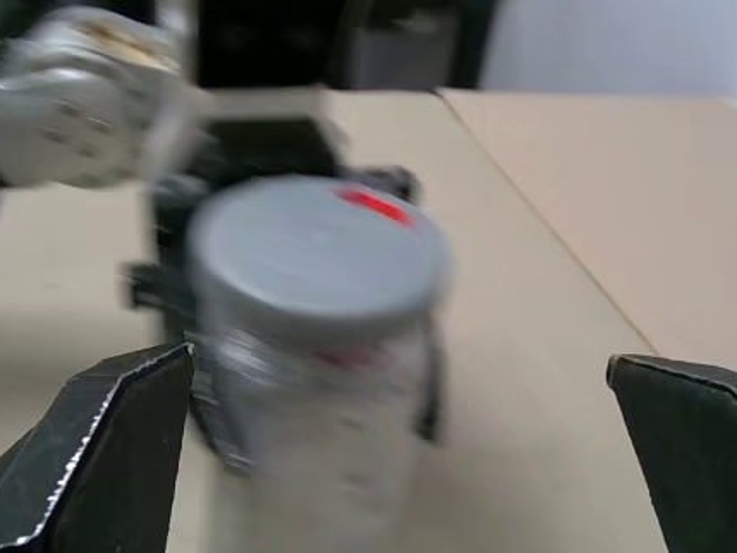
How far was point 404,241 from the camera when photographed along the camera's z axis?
5.40 inches

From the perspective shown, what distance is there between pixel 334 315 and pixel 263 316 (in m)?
0.013

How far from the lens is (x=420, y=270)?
130 mm

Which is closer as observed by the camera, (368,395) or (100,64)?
(368,395)

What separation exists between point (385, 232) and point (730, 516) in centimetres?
8.2

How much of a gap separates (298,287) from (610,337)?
13.27 inches

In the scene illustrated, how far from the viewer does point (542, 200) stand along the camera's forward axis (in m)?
0.553

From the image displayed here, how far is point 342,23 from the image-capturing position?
0.566 ft

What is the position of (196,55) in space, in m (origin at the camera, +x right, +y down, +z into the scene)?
(-0.043, -0.055, 0.169)

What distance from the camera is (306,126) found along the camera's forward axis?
0.639 ft

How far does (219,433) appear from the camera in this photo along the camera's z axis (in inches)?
5.57

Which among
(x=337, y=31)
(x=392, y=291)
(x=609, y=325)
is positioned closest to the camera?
(x=392, y=291)

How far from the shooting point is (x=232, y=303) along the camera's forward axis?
0.121 metres

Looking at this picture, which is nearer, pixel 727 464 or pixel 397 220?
pixel 727 464

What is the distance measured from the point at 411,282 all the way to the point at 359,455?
37 millimetres

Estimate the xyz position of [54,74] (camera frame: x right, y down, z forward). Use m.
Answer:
(-0.111, -0.071, 0.237)

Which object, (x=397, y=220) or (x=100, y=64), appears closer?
(x=397, y=220)

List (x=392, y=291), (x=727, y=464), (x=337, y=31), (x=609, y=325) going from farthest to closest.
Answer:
(x=609, y=325)
(x=337, y=31)
(x=392, y=291)
(x=727, y=464)

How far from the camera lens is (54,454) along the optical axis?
0.208ft

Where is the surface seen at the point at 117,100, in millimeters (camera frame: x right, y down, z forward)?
(-91, -64, 245)

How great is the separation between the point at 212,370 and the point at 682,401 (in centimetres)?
8.6

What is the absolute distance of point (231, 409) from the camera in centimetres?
13.3

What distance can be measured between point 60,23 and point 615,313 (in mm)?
352
